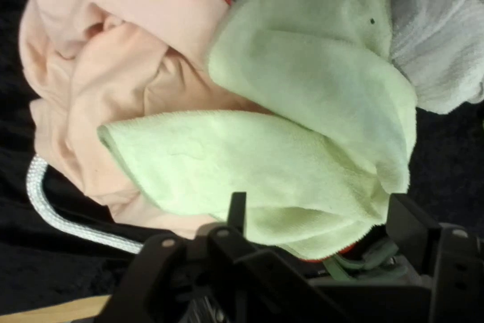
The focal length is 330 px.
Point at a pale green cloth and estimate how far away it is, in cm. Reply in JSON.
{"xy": [315, 160], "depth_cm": 26.0}
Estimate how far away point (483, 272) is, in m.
0.09
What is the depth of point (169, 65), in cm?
25.0
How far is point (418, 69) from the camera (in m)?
0.26
